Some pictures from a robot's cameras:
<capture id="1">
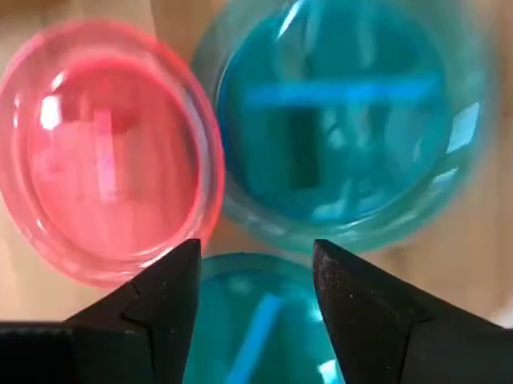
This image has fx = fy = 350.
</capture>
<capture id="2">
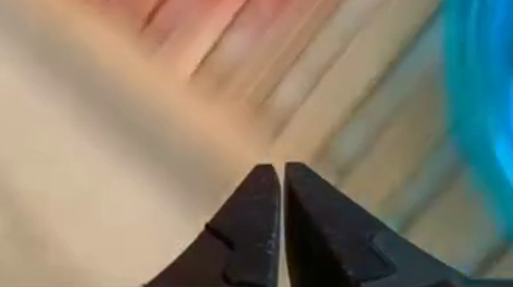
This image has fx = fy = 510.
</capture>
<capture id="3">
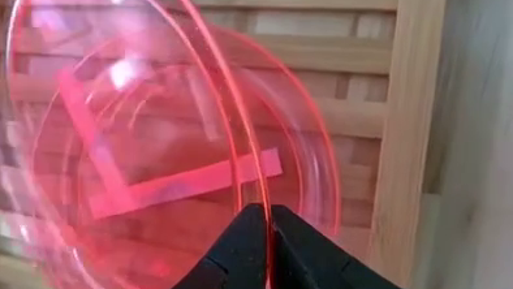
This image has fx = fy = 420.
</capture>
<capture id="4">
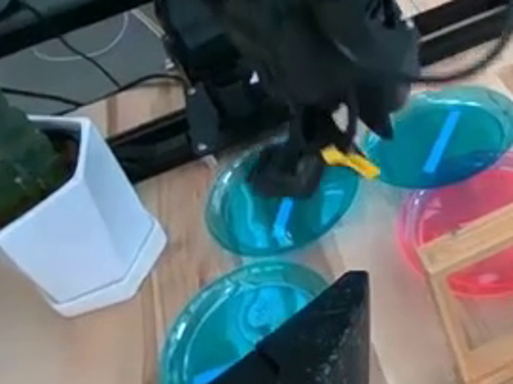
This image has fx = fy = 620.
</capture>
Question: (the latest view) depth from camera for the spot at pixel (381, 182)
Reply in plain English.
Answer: Maybe 58.8 centimetres.

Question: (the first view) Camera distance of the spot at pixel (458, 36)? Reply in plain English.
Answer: Somewhere near 18.7 centimetres.

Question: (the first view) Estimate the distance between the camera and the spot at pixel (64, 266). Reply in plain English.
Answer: Depth: 23.0 centimetres.

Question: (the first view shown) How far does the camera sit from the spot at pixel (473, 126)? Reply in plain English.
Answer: Close to 19.2 centimetres.

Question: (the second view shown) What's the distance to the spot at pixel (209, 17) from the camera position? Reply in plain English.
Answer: Around 18.1 centimetres.

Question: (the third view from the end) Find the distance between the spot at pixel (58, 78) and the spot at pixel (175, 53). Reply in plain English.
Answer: 5.1 centimetres

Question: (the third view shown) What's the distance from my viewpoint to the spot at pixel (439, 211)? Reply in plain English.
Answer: 17.4 centimetres or so.

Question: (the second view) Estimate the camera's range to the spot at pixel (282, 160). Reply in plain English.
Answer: 18.2 centimetres from the camera.

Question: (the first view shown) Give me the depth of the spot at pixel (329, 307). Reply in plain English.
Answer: Around 9.2 centimetres.

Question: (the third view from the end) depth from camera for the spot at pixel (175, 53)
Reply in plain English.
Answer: Around 18.5 centimetres.

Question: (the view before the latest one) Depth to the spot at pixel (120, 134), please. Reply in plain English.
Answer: Roughly 19.5 centimetres.

